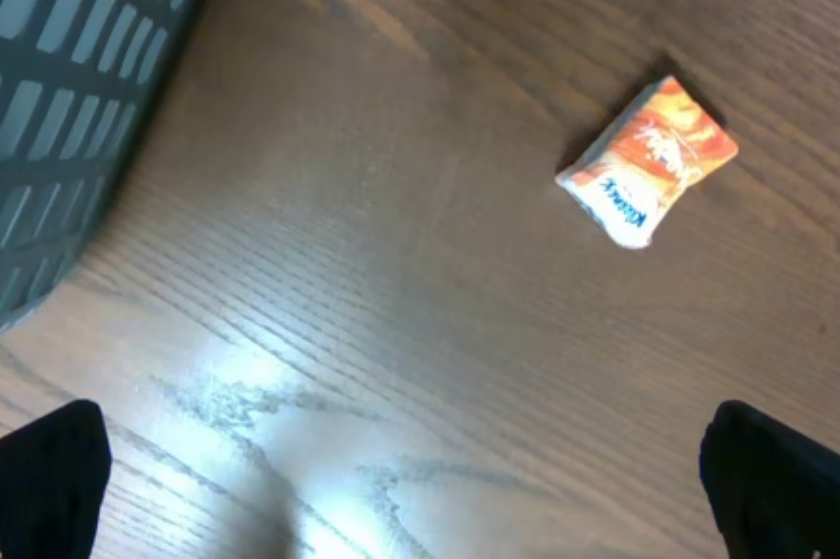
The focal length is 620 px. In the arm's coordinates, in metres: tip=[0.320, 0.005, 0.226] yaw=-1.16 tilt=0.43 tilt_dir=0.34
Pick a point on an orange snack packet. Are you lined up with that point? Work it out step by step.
Orange snack packet: at (663, 146)
Going straight down, the gripper lands at: (384, 266)
Offset right in the picture ≈ 0.133 m
Offset up in the picture ≈ 0.063 m
Picture right, in the arm's axes = (cos(yaw), sin(yaw)) = (cos(-1.16), sin(-1.16)) = (0.399, -0.917)
Picture up, in the arm's axes = (-sin(yaw), cos(yaw)) = (0.917, 0.399)
Move = offset right × picture right + offset up × picture up = 0.133 × (0.399, -0.917) + 0.063 × (0.917, 0.399) = (0.111, -0.097) m
Goal = tip + move = (0.320, 0.005) + (0.111, -0.097) = (0.431, -0.092) m
Distance to move = √(0.111² + (-0.097)²) = 0.147 m
Lined up (within 0.02 m)? 0.147 ≥ 0.02, so no
